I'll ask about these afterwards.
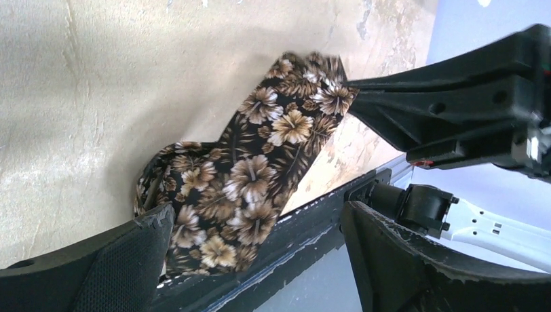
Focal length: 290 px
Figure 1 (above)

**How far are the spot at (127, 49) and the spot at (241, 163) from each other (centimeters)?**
10.8cm

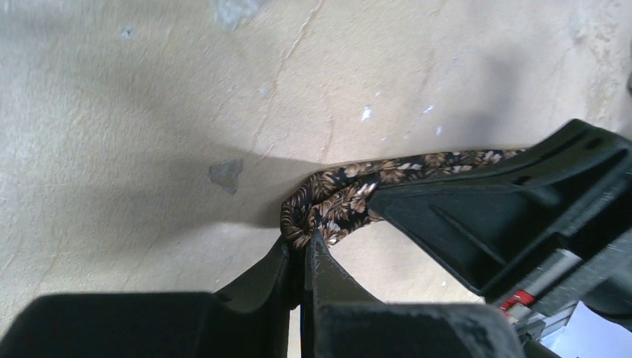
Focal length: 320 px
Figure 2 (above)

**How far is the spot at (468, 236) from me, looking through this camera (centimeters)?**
17.4cm

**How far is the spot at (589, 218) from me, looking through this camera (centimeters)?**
14.5cm

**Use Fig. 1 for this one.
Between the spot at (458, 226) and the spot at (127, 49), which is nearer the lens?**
the spot at (127, 49)

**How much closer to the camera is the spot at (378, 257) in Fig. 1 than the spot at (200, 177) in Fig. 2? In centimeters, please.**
3.5cm

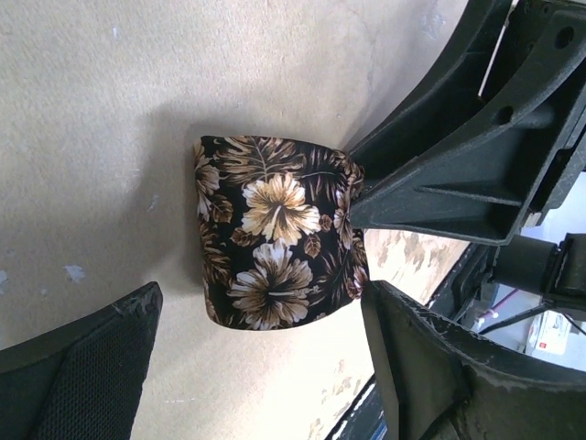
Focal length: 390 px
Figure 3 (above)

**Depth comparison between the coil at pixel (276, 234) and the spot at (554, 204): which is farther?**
the spot at (554, 204)

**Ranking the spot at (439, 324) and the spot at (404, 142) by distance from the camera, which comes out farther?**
the spot at (404, 142)

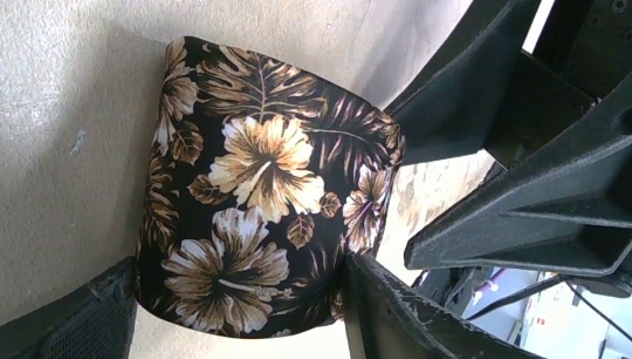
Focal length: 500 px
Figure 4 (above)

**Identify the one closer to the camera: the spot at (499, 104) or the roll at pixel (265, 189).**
the roll at pixel (265, 189)

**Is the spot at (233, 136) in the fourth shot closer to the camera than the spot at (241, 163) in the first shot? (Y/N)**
Y

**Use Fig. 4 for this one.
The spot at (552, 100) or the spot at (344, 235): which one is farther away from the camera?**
the spot at (552, 100)

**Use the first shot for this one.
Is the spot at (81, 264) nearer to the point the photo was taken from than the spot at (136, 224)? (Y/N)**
Y

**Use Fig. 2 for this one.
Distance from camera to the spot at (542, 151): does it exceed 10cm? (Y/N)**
Y

